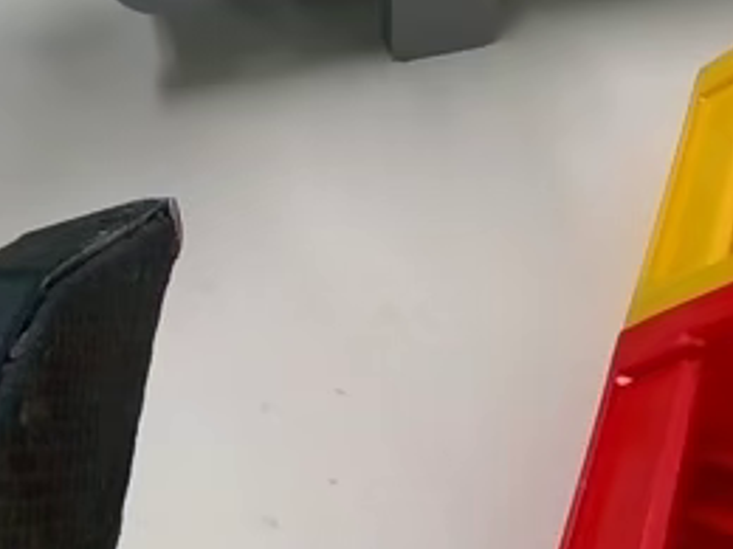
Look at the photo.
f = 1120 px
Prompt: distance from camera to the spot at pixel (71, 350)?
Response: Around 8.0 centimeters

Prompt: How far is the spot at pixel (362, 342) from where the picture was taken?
Response: Around 31.7 centimeters

Prompt: Give me the range from the camera to the spot at pixel (54, 384).
Response: Around 7.7 centimeters

Prompt: What's the camera depth reading for the spot at pixel (562, 463)?
Response: Around 28.8 centimeters

